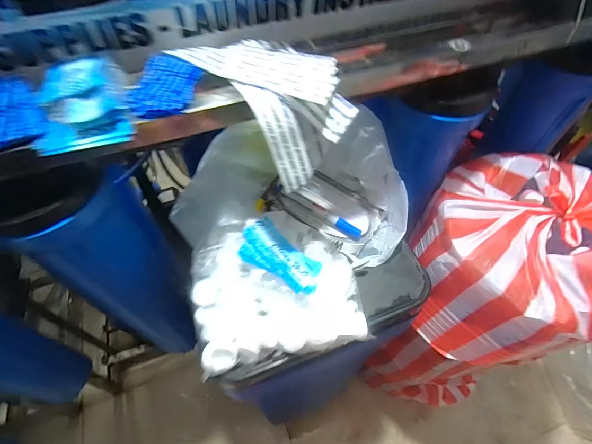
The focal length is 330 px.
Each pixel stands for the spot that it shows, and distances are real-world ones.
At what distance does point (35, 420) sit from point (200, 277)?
1059mm

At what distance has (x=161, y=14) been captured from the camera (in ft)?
1.089

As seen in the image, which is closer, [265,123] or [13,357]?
[265,123]

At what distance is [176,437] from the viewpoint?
3.629 feet

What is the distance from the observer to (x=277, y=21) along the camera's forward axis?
1.235 feet

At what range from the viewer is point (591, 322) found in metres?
0.405

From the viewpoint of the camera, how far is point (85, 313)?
122.8cm

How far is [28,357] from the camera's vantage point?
1.135 meters

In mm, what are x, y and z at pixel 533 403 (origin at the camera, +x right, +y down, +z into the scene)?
(751, 573, 1035)

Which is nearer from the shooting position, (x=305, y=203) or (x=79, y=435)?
(x=305, y=203)

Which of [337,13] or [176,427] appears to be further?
[176,427]

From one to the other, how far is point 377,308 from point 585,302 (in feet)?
0.824

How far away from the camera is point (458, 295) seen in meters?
0.480

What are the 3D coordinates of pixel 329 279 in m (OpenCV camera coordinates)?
(0.045, 0.078, 0.444)

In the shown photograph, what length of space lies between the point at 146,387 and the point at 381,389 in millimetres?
760

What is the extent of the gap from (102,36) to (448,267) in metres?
0.505

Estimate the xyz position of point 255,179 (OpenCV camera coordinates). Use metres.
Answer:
(-0.059, -0.062, 0.485)

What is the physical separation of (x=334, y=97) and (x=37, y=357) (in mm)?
1406

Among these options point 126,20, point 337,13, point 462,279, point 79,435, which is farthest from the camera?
point 79,435

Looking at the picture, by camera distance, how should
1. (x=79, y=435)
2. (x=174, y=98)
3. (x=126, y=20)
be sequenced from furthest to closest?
(x=79, y=435), (x=126, y=20), (x=174, y=98)

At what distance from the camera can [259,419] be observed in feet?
4.140

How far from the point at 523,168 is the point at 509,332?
0.237m

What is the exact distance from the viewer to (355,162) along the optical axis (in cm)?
47.6
